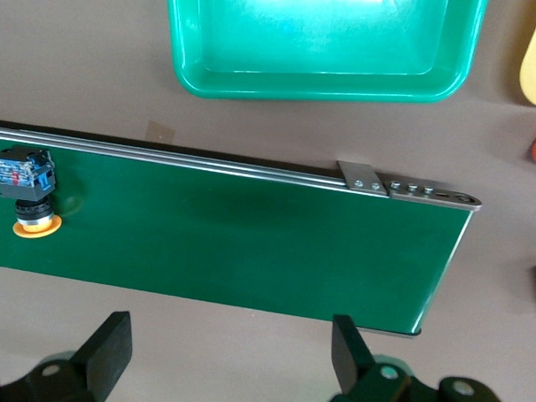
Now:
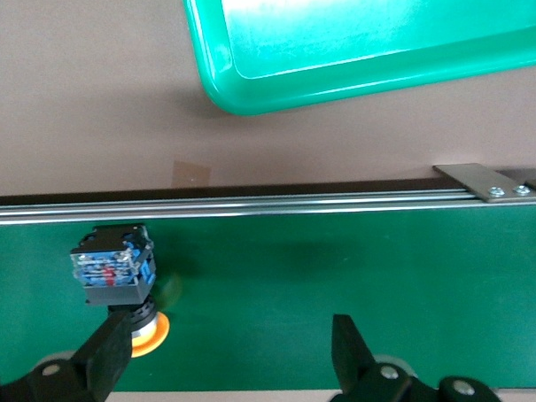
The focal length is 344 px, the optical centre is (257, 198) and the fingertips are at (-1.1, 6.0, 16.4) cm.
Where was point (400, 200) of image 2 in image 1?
[291, 177]
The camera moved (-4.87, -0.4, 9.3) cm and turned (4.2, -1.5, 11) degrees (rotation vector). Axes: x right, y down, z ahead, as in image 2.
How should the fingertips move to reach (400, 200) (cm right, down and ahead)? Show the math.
In image 1: (291, 177)
Lens distortion: small
Corrected for the turn = (291, 177) rotated by (-4.2, 1.5, -11) degrees = (298, 195)
Disparity in x = 298 - 400 = -102 px
Pixels from centre = 298 - 257 = 41 px
Depth = (focal length * move right - pixels from centre * move ahead) / disparity = (344 * (-4.87) - 41 * 9.3) / (-102) = (-1675.28 - 381.3) / (-102) = -2056.58 / (-102) = 20.2 cm
Right of the camera = (x - centre x) * depth / focal length = (400 - 257) * 20.2 / 344 = 8.4 cm
Down from the camera = (y - centre y) * depth / focal length = (200 - 198) * 20.2 / 344 = 0.1 cm
From the fingertips = (right, down, depth) - fingertips = (8.4, 0.1, 20.2) - (-1.1, 6.0, 16.4) = (9.5, -5.9, 3.8) cm
Between the fingers? no
